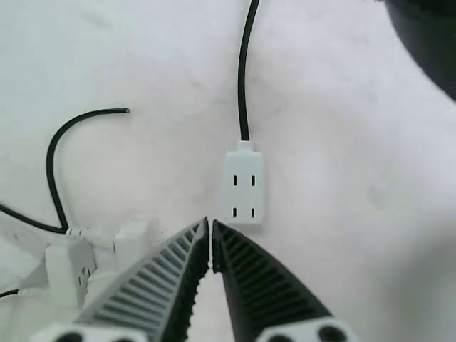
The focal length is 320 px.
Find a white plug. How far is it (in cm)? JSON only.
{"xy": [243, 185], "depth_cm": 21.2}
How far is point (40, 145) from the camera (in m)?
0.22
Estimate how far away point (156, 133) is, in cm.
20.9
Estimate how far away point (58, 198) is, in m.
0.23
